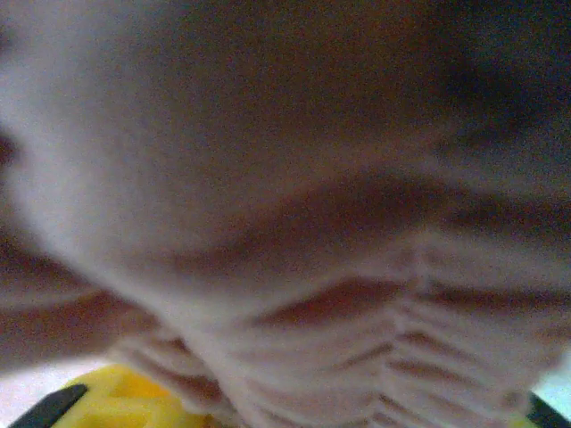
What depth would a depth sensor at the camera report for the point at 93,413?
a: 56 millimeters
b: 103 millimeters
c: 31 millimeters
a
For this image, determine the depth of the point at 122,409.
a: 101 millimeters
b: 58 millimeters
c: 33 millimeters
b
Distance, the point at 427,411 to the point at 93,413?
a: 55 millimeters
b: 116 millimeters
a
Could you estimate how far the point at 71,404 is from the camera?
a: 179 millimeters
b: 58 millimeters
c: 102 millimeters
b
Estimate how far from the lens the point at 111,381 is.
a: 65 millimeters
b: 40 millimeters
a
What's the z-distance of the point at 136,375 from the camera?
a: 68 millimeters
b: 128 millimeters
a
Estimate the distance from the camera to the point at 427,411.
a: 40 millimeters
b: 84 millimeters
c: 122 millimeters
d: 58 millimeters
d
